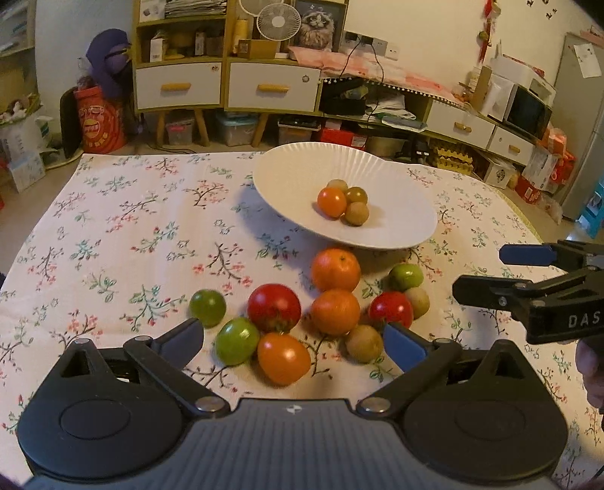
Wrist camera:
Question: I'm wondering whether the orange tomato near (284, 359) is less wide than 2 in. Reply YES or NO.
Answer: YES

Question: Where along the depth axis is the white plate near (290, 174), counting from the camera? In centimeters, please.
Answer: about 33.0 cm

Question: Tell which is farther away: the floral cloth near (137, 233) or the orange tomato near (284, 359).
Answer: the floral cloth

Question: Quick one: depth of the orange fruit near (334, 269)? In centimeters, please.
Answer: about 22.2 cm

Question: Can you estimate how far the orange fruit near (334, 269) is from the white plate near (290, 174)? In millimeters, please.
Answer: about 158 mm

